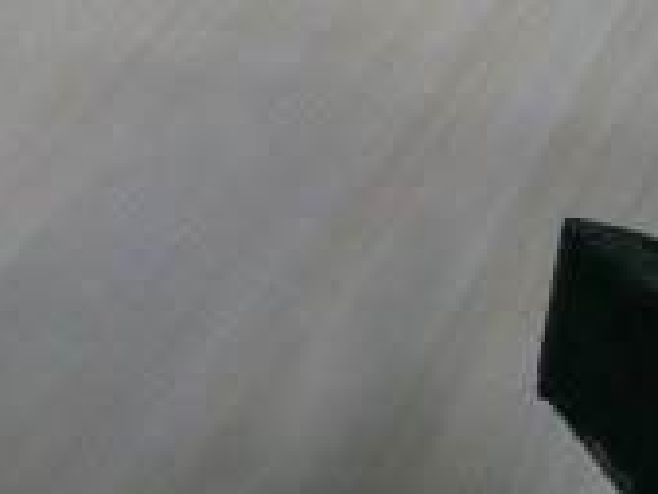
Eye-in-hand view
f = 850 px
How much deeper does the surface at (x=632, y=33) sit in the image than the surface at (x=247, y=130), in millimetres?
34
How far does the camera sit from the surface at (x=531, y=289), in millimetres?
176
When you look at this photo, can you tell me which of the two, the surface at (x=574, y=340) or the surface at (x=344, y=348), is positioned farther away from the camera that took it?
surface at (x=344, y=348)
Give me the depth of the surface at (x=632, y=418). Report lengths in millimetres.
93
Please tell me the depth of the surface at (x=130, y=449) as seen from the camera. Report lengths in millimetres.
146
